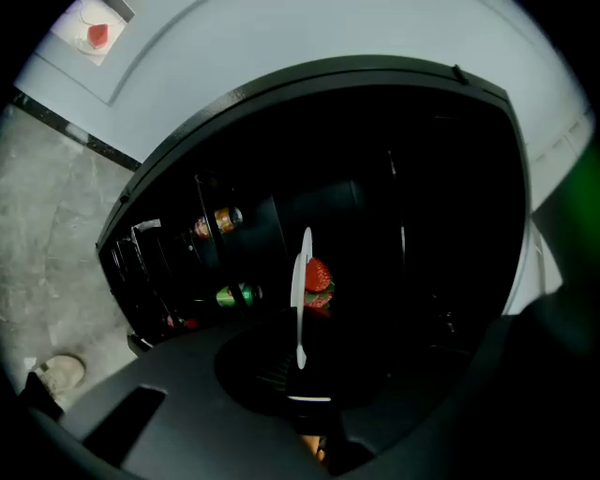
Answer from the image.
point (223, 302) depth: 32.9 centimetres.
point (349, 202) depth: 30.9 centimetres.
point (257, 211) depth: 33.3 centimetres.
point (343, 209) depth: 31.5 centimetres.
